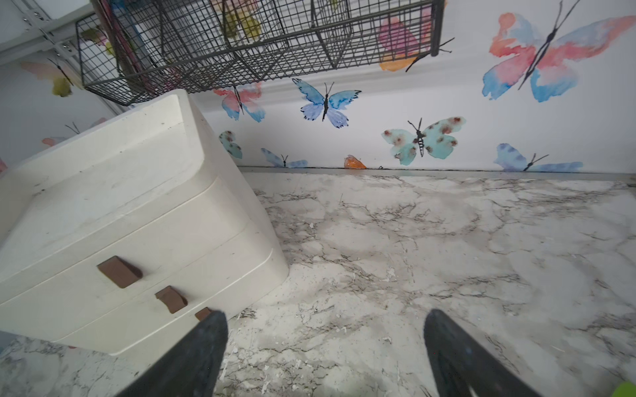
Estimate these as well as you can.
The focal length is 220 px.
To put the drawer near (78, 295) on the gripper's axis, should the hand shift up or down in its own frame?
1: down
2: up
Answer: 1
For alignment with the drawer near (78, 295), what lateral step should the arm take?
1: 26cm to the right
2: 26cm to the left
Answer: 2
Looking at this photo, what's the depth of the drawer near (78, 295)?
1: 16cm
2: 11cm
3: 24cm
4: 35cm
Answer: 3
